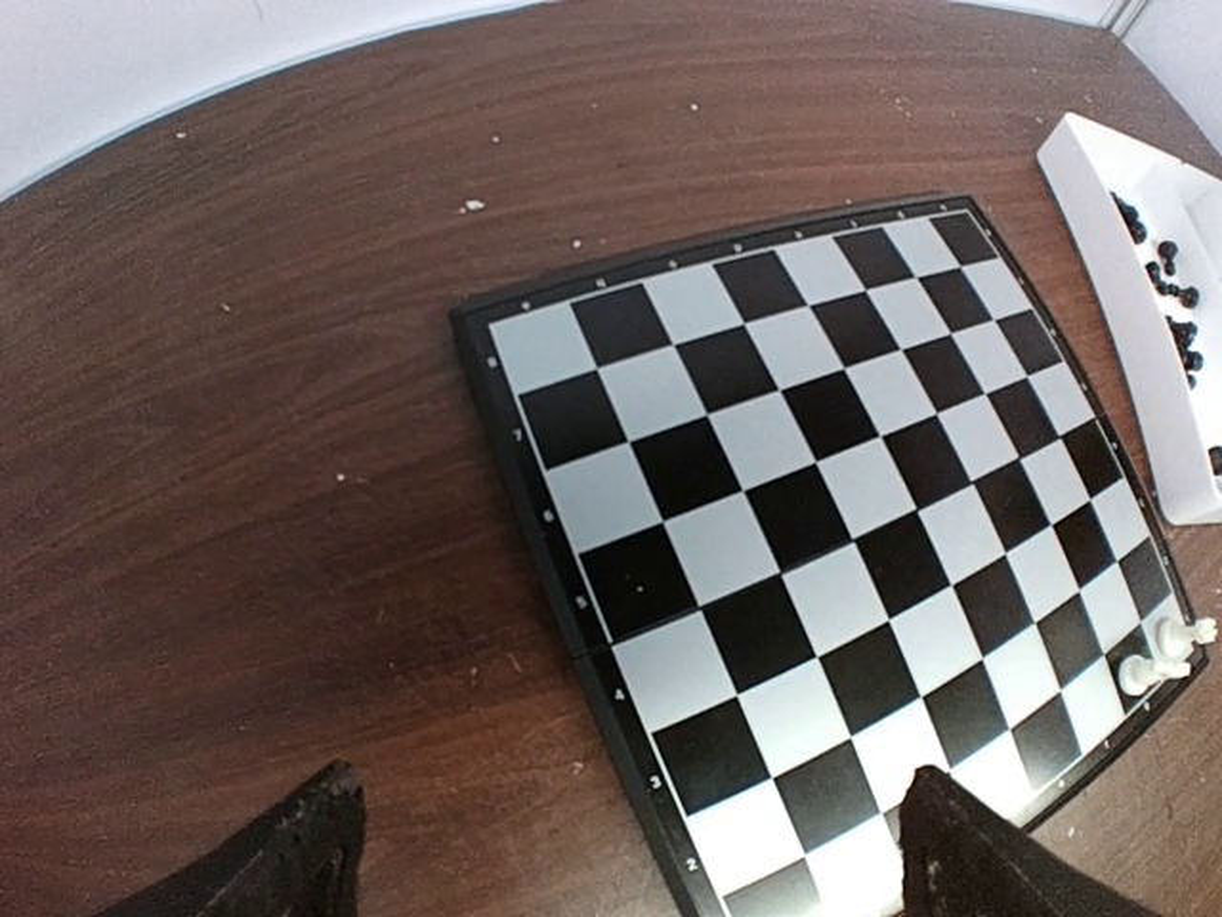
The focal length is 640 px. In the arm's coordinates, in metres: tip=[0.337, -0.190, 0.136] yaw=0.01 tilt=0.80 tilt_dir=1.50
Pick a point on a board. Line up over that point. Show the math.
Board: at (833, 507)
Going straight down, the gripper lands at: (606, 761)
Offset right in the image: about 0.082 m
Offset up in the image: about 0.088 m
Image right, in the arm's axes = (cos(yaw), sin(yaw)) = (cos(0.01), sin(0.01)) = (1.000, 0.010)
Image up, in the arm's axes = (-sin(yaw), cos(yaw)) = (-0.010, 1.000)
Move = offset right * image right + offset up * image up = 0.082 * (1.000, 0.010) + 0.088 * (-0.010, 1.000) = (0.081, 0.089) m
New position = tip + move = (0.337, -0.190) + (0.081, 0.089) = (0.418, -0.101) m
Distance to move = sqrt(0.081^2 + 0.089^2) = 0.120 m
Lined up before the move (within 0.02 m)? 0.120 >= 0.02, so no
